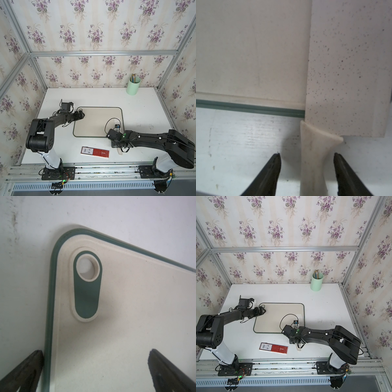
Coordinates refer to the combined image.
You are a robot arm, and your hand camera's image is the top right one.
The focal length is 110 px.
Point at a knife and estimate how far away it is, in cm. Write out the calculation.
Pixel: (351, 68)
Opposite edges: (306, 93), (390, 101)
Span in the image = sqrt((390 - 306)**2 + (101 - 93)**2) = 84 px
True span ~ 6.4 cm
Distance = focal length * true span / span in the image = 110 * 6.4 / 84 = 8.4 cm
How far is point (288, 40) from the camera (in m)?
0.090
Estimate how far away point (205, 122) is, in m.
0.102
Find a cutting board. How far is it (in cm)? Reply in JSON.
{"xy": [232, 50], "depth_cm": 9.0}
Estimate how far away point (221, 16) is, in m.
0.088
